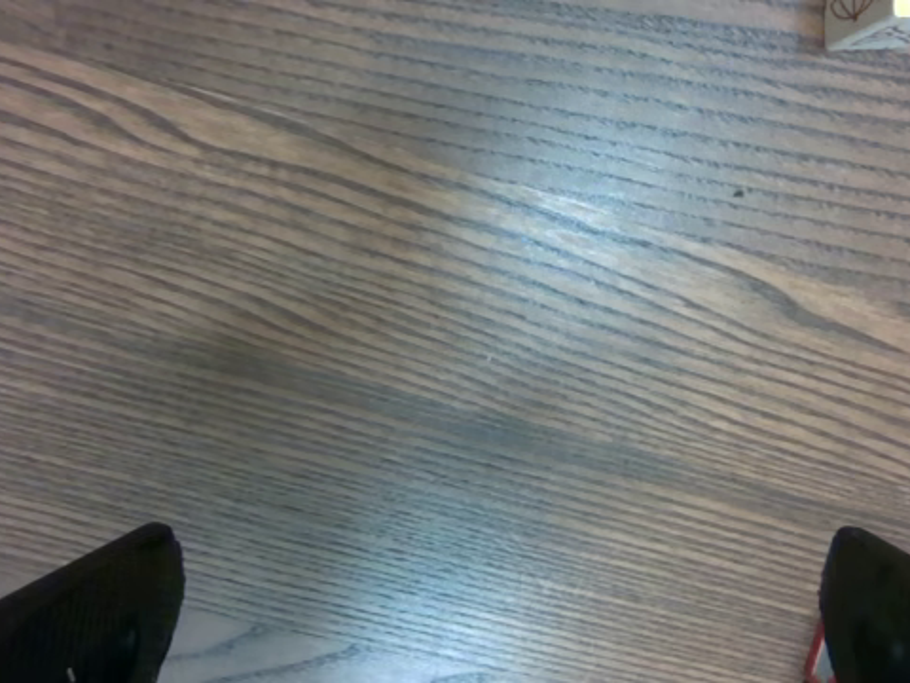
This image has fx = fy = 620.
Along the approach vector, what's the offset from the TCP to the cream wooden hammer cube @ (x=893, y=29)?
About 123mm, forward only.
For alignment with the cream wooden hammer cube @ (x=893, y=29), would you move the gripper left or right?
Right!
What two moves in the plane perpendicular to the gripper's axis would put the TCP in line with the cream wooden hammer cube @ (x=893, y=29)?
Move the gripper 114mm to the right and 76mm up.
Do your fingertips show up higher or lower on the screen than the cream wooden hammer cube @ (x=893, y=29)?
The fingertips are lower in the picture.
